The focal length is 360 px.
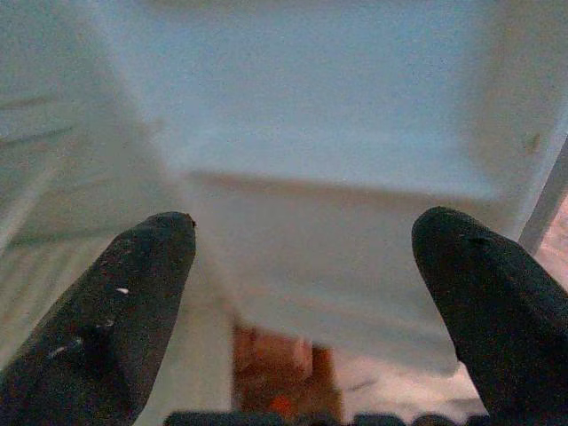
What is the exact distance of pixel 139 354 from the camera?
6.8 centimetres

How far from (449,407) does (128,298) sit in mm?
873

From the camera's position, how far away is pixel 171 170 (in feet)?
1.236

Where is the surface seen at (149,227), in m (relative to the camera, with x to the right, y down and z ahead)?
(-0.032, 0.004, 0.084)

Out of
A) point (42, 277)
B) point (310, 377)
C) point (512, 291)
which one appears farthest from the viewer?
point (310, 377)

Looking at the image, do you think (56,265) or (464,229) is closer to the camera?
(464,229)

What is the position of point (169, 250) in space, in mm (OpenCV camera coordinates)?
(-27, 9, 84)

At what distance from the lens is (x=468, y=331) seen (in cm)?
8.0

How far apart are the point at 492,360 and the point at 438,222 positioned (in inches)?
1.42

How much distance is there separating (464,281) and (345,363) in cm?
85.0

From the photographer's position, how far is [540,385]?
61 millimetres

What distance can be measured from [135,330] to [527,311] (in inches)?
2.73

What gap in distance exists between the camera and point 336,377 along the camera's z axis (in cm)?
83.8

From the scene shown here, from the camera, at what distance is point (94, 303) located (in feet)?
0.202

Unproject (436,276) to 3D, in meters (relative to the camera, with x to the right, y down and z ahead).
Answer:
(0.039, 0.017, 0.093)

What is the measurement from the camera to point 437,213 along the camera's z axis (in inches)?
3.94

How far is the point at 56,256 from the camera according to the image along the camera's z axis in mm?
515

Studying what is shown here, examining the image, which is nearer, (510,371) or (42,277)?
(510,371)

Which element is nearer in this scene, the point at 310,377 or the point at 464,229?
the point at 464,229

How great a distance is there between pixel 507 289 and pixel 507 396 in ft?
0.066

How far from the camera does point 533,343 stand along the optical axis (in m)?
0.061

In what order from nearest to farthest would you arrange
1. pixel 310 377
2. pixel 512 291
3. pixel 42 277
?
pixel 512 291, pixel 42 277, pixel 310 377
